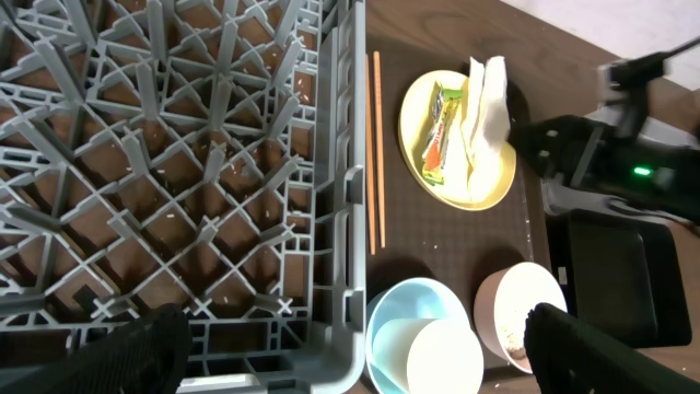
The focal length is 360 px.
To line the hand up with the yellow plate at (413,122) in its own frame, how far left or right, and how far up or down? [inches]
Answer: Go 3.0 inches right and 1.5 inches down.
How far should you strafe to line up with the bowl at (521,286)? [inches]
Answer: For the bowl at (521,286): 8.0 inches right.
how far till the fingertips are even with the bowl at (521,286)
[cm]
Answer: Something like 26.5 centimetres.
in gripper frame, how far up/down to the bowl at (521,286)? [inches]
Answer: It's 8.3 inches down.
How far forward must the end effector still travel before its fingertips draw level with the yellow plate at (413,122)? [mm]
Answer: That'd be 363 millimetres.
